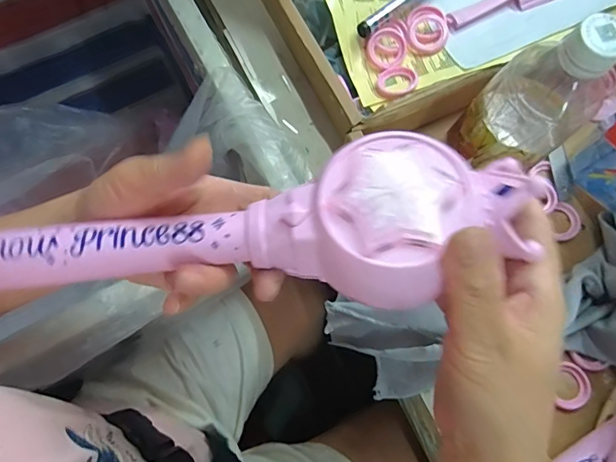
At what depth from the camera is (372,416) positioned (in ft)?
1.84

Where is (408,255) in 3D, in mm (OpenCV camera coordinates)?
(44, 11, 196)

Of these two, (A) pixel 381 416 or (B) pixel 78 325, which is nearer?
(B) pixel 78 325

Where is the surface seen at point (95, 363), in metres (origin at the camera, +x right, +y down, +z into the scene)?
(-0.236, 0.147, 0.482)

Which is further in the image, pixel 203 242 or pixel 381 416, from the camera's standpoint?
pixel 381 416

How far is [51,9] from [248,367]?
69.5 centimetres

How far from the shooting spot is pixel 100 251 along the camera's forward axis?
0.759ft

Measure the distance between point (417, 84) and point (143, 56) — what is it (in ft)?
2.30

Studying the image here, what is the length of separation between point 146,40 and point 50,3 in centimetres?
18.3

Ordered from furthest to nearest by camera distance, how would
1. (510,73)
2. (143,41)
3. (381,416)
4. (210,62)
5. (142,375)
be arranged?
1. (143,41)
2. (381,416)
3. (142,375)
4. (210,62)
5. (510,73)

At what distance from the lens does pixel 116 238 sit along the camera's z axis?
9.16 inches

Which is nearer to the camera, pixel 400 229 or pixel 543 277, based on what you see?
pixel 400 229

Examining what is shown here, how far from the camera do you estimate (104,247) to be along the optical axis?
0.23m

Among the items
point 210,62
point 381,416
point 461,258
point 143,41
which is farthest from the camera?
point 143,41

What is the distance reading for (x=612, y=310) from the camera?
37.7 centimetres

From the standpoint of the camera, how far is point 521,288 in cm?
21.7

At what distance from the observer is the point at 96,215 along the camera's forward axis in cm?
24.4

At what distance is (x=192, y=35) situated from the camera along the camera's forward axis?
0.43 meters

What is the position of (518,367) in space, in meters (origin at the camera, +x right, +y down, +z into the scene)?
(0.090, 0.059, 0.195)

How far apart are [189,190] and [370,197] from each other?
0.372 feet

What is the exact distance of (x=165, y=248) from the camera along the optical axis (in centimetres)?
23.2

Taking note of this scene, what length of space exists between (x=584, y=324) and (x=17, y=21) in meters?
0.91

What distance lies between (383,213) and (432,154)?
4.1 centimetres
